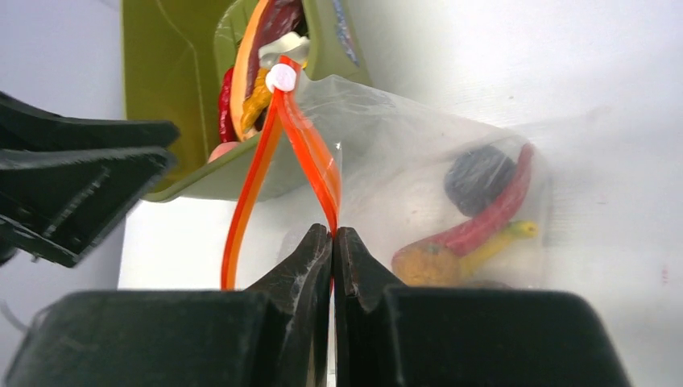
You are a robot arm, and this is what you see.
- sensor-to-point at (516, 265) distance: 318 mm
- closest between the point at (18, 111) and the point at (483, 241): The point at (18, 111)
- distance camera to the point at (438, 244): 352 mm
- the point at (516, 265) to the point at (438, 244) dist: 73 mm
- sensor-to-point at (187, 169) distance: 447 mm
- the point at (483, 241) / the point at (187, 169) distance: 362 mm
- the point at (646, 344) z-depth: 263 mm
